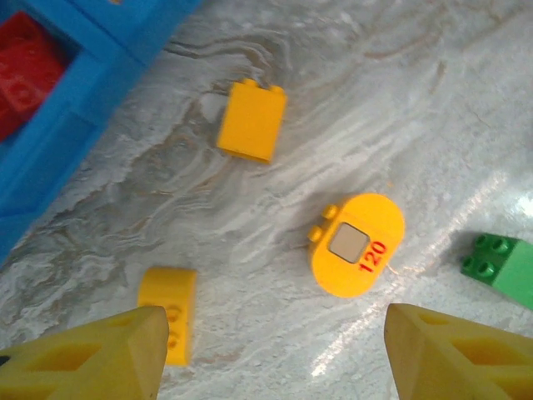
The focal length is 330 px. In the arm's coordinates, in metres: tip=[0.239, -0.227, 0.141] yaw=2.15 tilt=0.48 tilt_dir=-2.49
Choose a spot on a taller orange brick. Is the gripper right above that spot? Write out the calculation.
Taller orange brick: at (252, 121)
Going straight down, the gripper lands at: (281, 259)
Offset right in the image ≈ -0.017 m
Offset up in the image ≈ 0.083 m
Image right, in the arm's axes = (cos(yaw), sin(yaw)) = (cos(2.15), sin(2.15)) = (-0.547, 0.837)
Image up, in the arm's axes = (-sin(yaw), cos(yaw)) = (-0.837, -0.547)
Move = offset right * image right + offset up * image up = -0.017 * (-0.547, 0.837) + 0.083 * (-0.837, -0.547) = (-0.060, -0.060) m
New position = tip + move = (0.239, -0.227) + (-0.060, -0.060) = (0.179, -0.287) m
Length of the move = sqrt((-0.060)^2 + (-0.060)^2) = 0.085 m
Lined up (within 0.02 m)? 0.085 >= 0.02, so no
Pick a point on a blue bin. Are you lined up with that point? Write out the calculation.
Blue bin: at (75, 92)
Going straight down, the gripper lands at: (281, 259)
Offset right in the image ≈ -0.103 m
Offset up in the image ≈ 0.091 m
Image right, in the arm's axes = (cos(yaw), sin(yaw)) = (cos(2.15), sin(2.15)) = (-0.547, 0.837)
Image up, in the arm's axes = (-sin(yaw), cos(yaw)) = (-0.837, -0.547)
Move = offset right * image right + offset up * image up = -0.103 * (-0.547, 0.837) + 0.091 * (-0.837, -0.547) = (-0.020, -0.136) m
New position = tip + move = (0.239, -0.227) + (-0.020, -0.136) = (0.219, -0.363) m
Length of the move = sqrt((-0.020)^2 + (-0.136)^2) = 0.137 m
Lined up (within 0.02 m)? 0.137 >= 0.02, so no
